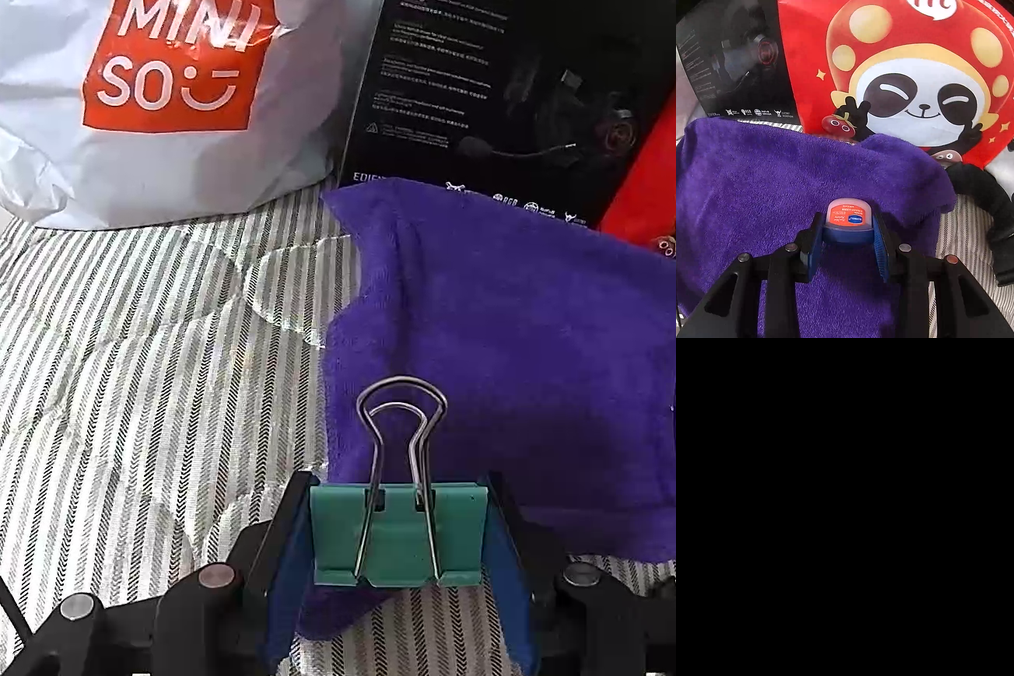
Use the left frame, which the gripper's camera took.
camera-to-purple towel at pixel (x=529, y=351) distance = 253 millimetres
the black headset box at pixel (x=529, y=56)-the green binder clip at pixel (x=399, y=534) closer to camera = the green binder clip
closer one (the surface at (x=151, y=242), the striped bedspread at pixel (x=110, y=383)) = the striped bedspread at pixel (x=110, y=383)
